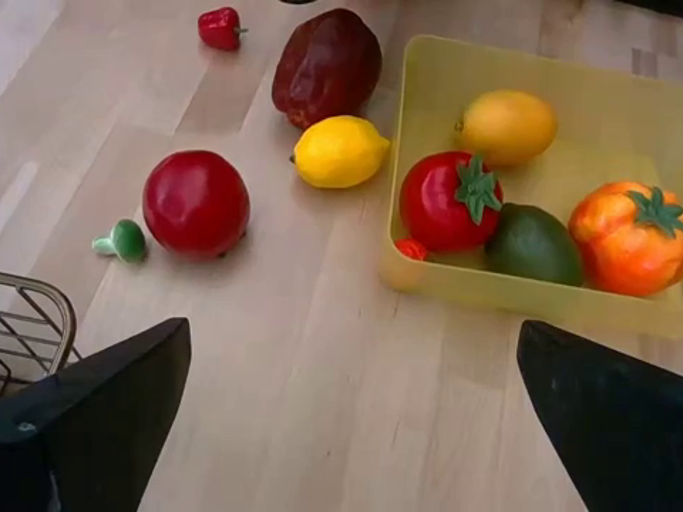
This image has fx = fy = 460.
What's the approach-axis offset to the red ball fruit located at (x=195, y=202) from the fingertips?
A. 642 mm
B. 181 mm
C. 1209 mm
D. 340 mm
B
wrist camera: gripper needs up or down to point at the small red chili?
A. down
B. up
B
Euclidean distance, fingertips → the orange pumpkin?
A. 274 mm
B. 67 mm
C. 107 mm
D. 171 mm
A
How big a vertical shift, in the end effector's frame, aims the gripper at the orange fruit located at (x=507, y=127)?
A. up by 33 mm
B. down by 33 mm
A
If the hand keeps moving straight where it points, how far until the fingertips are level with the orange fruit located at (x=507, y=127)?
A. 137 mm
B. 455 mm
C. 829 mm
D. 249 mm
D
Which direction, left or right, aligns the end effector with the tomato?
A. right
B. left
A
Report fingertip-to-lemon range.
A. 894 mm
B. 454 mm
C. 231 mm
C
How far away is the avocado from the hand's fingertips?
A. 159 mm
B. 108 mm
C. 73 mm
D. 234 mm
D
